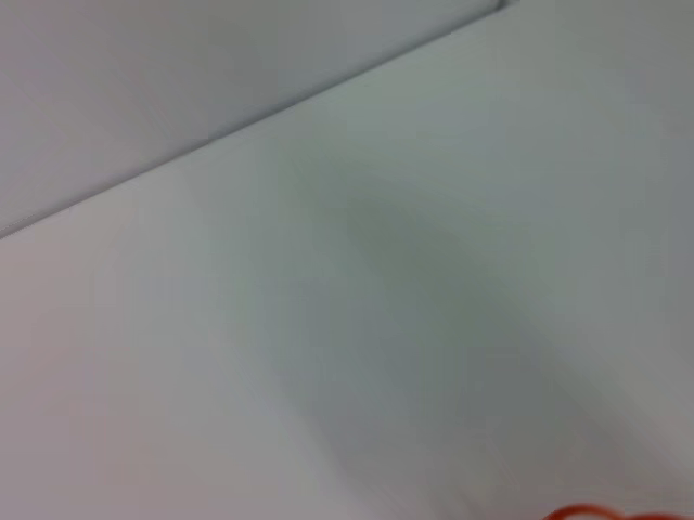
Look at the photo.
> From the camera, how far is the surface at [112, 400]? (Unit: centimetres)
28.1
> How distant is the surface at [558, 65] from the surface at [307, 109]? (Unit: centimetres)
17.0
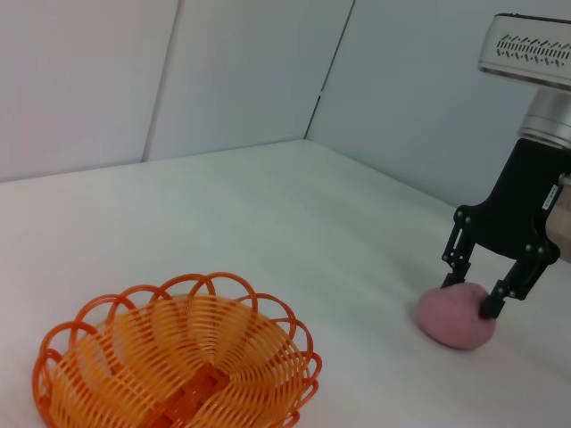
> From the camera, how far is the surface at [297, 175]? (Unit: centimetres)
73.1
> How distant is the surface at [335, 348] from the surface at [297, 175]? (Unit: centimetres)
36.6
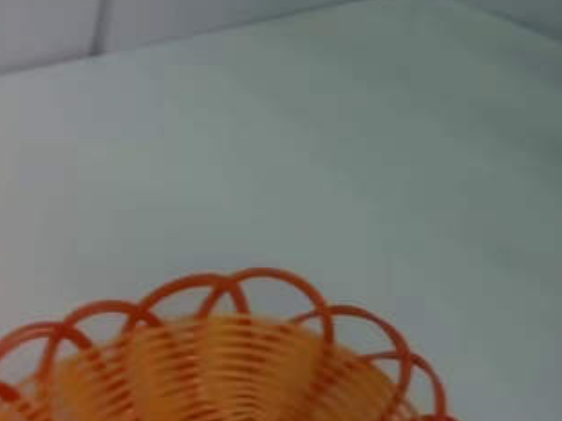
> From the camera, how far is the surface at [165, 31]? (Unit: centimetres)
65.2
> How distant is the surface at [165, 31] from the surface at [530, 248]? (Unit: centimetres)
25.8
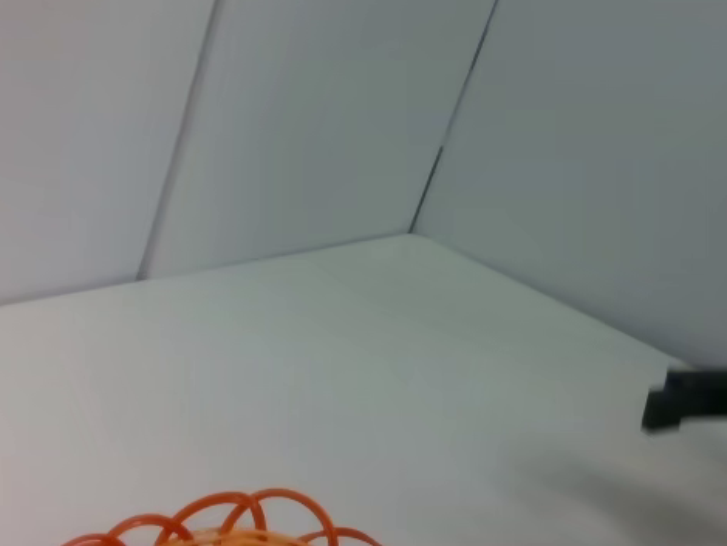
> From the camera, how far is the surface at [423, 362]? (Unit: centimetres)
64.1
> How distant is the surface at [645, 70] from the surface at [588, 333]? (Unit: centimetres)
23.7
